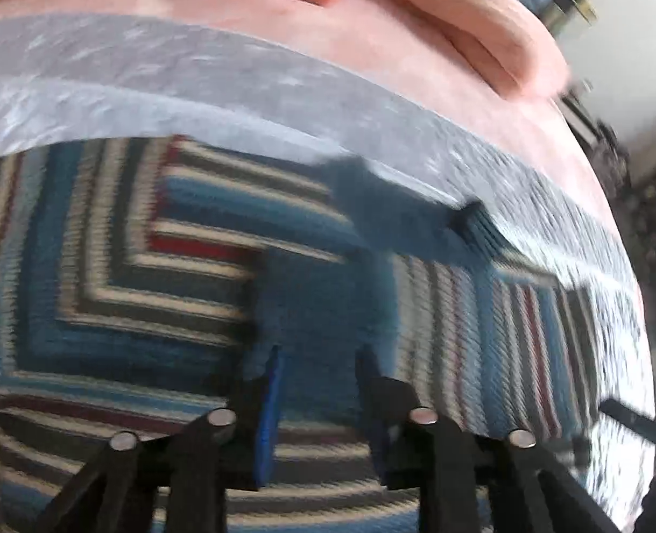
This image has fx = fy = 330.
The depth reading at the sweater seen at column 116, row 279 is 15.4 cm.
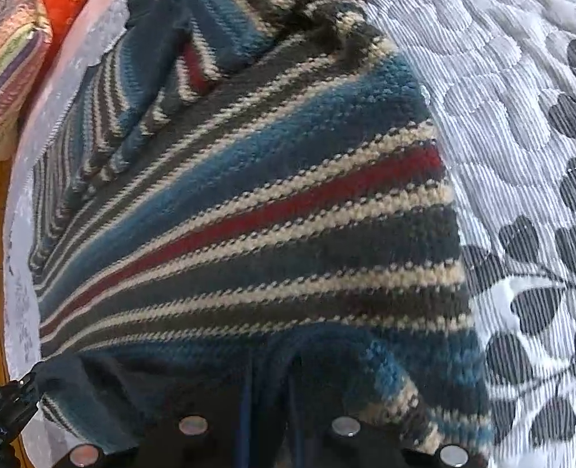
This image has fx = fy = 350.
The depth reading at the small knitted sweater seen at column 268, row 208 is 16.9 cm.
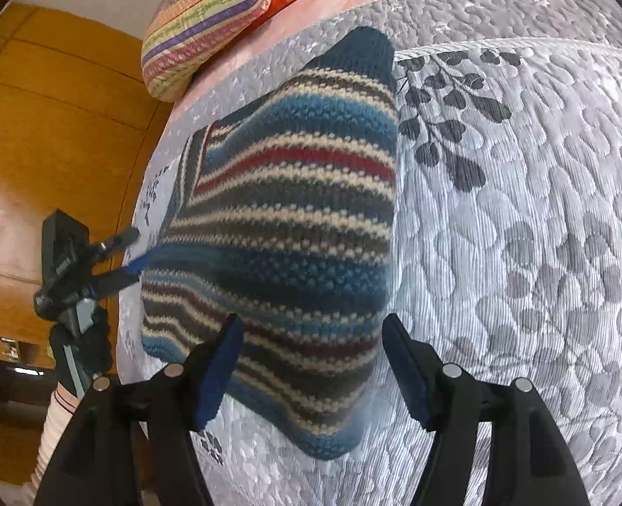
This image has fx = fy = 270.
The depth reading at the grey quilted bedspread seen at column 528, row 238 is 11.7 cm.
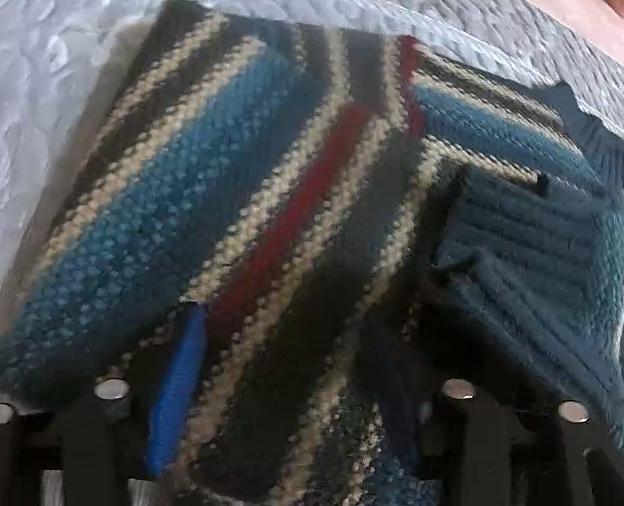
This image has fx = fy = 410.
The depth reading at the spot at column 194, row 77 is 13.7 cm.
